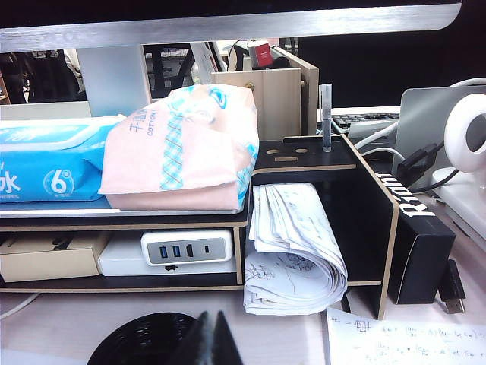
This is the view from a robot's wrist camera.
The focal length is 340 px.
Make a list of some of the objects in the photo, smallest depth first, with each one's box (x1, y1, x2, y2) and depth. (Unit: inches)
pink tissue package: [99, 84, 259, 211], 10.8 in
blue wet wipes package: [0, 115, 125, 203], 11.4 in
handwritten paper sheet: [327, 308, 486, 365], 11.9 in
black round plate: [87, 313, 195, 365], 11.9 in
black box: [376, 173, 455, 304], 12.2 in
folded white paper: [244, 183, 347, 315], 12.4 in
cardboard box: [0, 232, 109, 282], 12.4 in
white box: [98, 231, 236, 276], 12.9 in
black desk organizer: [0, 136, 399, 319], 14.0 in
gray marker pen: [319, 84, 332, 152], 15.3 in
black cable adapter: [396, 141, 444, 186], 19.4 in

